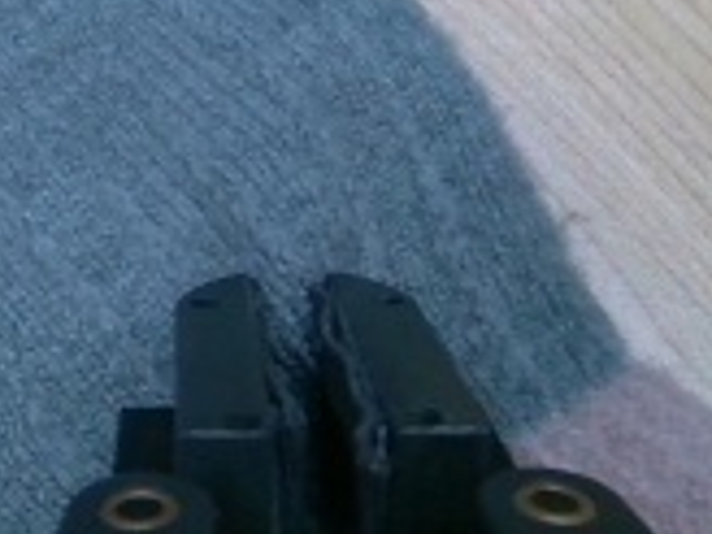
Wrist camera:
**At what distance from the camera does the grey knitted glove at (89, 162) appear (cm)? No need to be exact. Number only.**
10

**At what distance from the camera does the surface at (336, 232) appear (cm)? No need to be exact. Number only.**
10

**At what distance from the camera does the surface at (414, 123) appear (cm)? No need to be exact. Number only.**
12

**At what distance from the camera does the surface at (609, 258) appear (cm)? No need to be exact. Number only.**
13

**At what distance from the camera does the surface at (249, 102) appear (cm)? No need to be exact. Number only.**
12

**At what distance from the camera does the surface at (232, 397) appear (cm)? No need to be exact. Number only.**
8

